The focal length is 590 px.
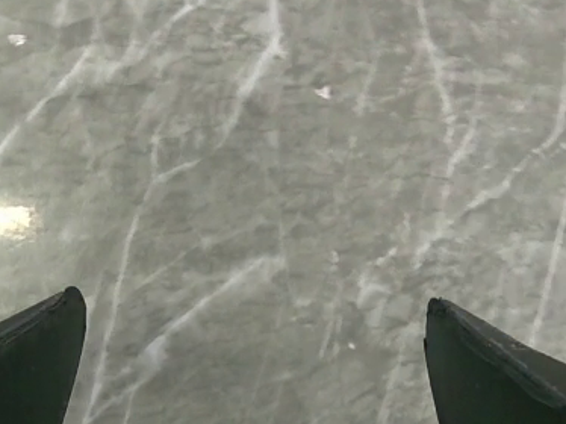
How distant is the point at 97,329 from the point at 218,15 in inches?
7.59

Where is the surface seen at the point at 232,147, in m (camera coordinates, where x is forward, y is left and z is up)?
(0.349, 0.030, 0.037)

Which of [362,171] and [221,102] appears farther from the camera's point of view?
[362,171]

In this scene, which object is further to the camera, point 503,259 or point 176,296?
point 503,259

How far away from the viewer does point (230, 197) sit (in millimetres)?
346

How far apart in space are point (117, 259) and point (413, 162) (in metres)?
0.201

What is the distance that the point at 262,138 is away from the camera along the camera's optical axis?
1.171 feet

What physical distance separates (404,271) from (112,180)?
192 millimetres

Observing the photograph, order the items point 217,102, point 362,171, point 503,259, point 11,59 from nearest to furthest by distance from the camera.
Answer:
point 11,59 < point 217,102 < point 362,171 < point 503,259

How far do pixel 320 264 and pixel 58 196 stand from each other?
0.511 feet

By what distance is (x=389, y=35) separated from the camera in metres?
0.399

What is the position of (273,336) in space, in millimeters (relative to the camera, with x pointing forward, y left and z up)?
(347, 6, -74)

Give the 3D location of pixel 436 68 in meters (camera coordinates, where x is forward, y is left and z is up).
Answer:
(0.411, -0.105, 0.098)

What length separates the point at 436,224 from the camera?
1.307 ft

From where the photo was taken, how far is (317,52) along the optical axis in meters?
0.377

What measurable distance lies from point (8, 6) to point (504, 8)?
0.335m

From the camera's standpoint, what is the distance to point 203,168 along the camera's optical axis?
341 millimetres

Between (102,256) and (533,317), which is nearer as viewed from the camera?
(102,256)

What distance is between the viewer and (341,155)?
37.6 cm

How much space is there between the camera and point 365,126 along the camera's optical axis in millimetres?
385

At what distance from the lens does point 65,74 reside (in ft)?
1.041

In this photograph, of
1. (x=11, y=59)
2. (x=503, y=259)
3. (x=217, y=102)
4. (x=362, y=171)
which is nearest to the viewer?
(x=11, y=59)

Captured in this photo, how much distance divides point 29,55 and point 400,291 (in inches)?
10.15
